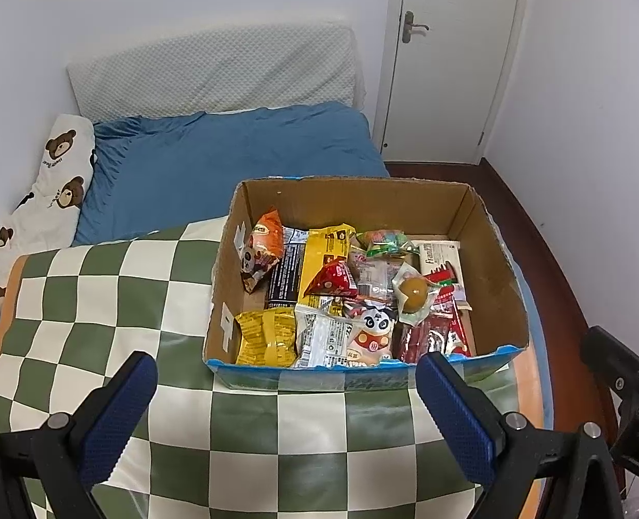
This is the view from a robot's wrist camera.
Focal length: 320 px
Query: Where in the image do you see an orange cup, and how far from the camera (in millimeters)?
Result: I'd need a view that shows the orange cup, and this one doesn't.
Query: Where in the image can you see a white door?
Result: (453, 34)
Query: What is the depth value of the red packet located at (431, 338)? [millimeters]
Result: 358mm.
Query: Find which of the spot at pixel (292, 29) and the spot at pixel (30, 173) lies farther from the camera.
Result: The spot at pixel (292, 29).
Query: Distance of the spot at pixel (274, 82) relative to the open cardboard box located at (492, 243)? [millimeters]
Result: 1363mm.
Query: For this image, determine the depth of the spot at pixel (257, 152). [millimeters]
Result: 1179mm.
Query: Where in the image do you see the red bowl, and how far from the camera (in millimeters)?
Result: The camera can't see the red bowl from here.
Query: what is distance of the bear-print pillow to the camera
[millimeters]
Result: 831mm.
